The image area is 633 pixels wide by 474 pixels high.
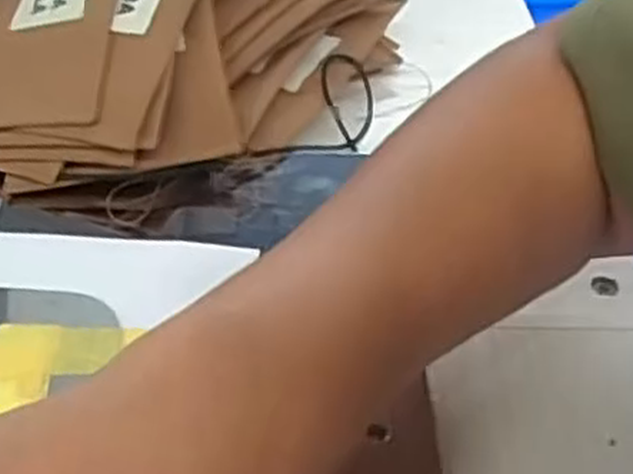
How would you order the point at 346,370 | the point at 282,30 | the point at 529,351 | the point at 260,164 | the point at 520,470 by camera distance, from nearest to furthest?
1. the point at 346,370
2. the point at 520,470
3. the point at 529,351
4. the point at 260,164
5. the point at 282,30

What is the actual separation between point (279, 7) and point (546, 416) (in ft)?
0.852

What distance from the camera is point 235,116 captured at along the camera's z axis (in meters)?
0.442

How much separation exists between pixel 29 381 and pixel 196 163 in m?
0.133

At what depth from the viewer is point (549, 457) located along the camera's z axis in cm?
35.2

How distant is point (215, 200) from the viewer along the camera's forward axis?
0.447 meters

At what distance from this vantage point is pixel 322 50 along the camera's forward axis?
0.531 metres

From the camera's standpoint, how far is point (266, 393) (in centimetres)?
22.6

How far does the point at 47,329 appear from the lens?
14.19 inches

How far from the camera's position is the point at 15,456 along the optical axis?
0.205m

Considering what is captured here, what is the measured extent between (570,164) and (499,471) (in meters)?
0.117

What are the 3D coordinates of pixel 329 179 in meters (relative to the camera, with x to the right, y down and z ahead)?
(0.006, -0.027, 0.440)

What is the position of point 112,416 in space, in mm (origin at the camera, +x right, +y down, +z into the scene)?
(-48, 43, 214)

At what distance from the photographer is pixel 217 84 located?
1.474 ft

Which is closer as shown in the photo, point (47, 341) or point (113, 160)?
point (47, 341)

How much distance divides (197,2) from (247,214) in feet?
0.366

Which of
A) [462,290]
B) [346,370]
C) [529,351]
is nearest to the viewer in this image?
[346,370]

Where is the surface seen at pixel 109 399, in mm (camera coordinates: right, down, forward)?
(-50, 39, 217)

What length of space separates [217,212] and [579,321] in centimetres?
17.5

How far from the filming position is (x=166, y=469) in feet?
0.688

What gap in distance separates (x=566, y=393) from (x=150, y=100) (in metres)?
0.224

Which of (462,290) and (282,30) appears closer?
(462,290)

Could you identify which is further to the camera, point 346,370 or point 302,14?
point 302,14
